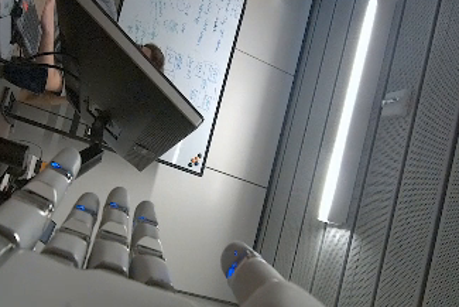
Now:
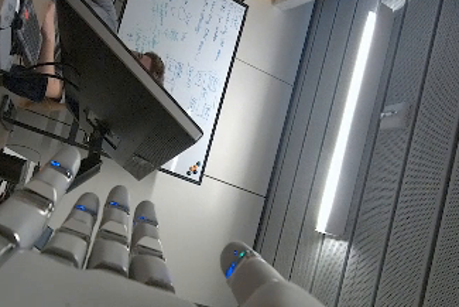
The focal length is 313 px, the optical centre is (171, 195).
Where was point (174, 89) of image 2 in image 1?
[174, 81]
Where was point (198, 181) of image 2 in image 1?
[199, 173]
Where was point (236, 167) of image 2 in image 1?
[237, 158]
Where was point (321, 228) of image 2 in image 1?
[321, 219]
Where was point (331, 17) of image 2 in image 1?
[331, 7]
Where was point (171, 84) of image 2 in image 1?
[171, 75]
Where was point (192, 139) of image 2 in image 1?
[193, 125]
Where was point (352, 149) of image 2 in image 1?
[352, 140]
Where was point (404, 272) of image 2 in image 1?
[404, 262]
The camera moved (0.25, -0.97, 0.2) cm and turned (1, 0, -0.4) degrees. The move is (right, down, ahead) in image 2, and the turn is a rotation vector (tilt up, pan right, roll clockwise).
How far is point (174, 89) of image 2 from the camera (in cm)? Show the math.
In image 1: (174, 81)
Lens distortion: small, but non-square pixels can throw off triangulation
Depth by eye ≈ 204.2 cm
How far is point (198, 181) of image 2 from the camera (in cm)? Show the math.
In image 1: (199, 173)
Lens distortion: small
Without the rotation = (199, 173) rotated by (-1, 0, 0.4) degrees = (199, 179)
Shift in y = 179 − 181 = -2 px, too small to triangulate
Depth by eye ≈ 209.2 cm
